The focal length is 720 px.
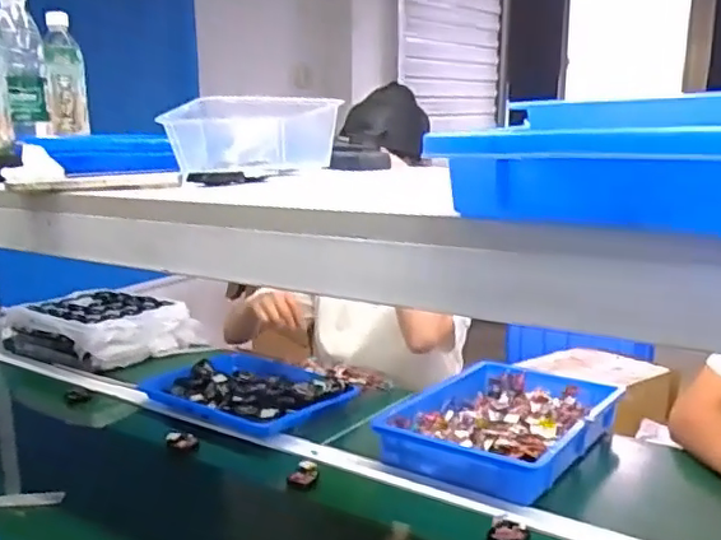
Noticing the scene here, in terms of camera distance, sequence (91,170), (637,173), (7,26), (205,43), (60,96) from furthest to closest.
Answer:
1. (205,43)
2. (60,96)
3. (7,26)
4. (91,170)
5. (637,173)

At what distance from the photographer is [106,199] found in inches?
23.54

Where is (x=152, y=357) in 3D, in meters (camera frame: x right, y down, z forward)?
(-0.410, 0.172, 1.388)

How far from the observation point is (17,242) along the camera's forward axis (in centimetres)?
61.4

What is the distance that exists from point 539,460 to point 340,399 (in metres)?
0.358

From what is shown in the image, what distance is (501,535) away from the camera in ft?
2.644

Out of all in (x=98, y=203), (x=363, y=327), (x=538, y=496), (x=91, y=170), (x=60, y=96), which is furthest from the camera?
(x=363, y=327)

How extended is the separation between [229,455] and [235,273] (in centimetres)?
57.8

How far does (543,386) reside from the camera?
1173 millimetres

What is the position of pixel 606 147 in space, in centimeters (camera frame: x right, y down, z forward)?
(10.4, -5.1, 32.1)

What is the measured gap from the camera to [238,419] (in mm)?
1083

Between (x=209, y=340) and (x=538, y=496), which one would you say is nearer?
(x=538, y=496)

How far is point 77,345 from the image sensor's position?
4.238 feet

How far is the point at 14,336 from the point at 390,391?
785mm

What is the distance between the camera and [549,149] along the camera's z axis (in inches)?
13.24

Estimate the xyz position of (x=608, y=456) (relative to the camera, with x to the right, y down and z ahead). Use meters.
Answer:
(0.361, 0.275, 1.074)

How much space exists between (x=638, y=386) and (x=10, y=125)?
221.7 centimetres

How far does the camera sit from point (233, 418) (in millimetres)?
1087

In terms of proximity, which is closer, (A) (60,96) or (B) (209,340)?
(A) (60,96)

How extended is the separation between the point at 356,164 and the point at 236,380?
54.8 cm

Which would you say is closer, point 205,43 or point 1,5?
point 1,5

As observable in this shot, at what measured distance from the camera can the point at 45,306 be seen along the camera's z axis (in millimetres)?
1432

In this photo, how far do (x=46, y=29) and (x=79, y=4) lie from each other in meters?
0.846
